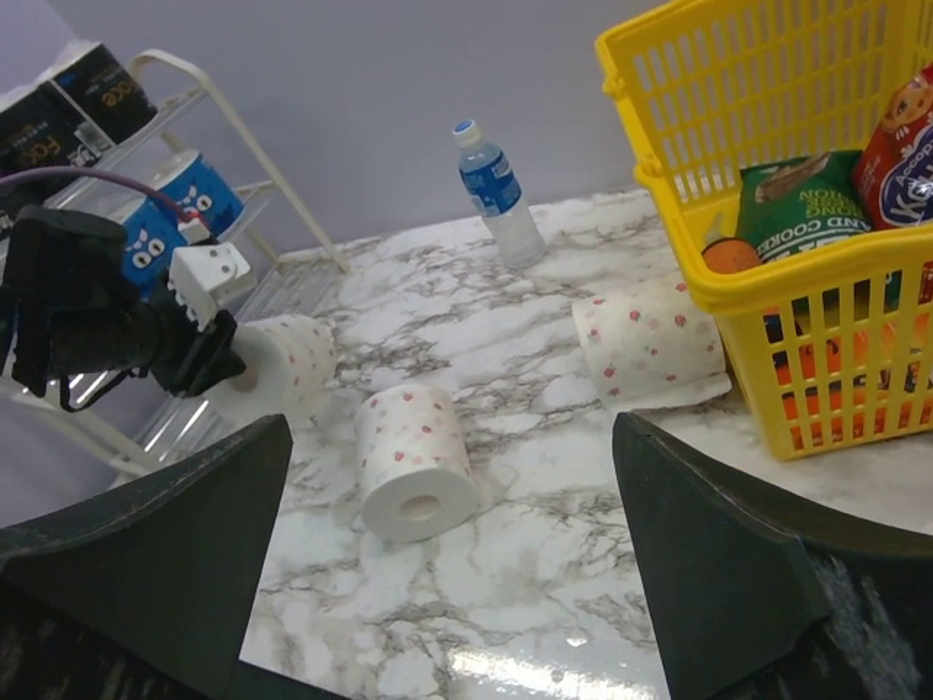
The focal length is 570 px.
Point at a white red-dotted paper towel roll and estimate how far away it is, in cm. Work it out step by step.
Pixel: (652, 349)
Edges: (634, 286), (669, 406)
Size in the image = √((669 − 634)² + (406 − 286)²) = 125 px
Real size ≈ 11.5 cm
Depth = focal length × real size ÷ size in the image = 570 × 11.5 ÷ 125 = 52.4 cm
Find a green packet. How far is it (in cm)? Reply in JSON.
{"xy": [798, 204], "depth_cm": 54.4}
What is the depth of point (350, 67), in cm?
82.9
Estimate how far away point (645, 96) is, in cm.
63.5
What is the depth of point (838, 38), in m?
0.59
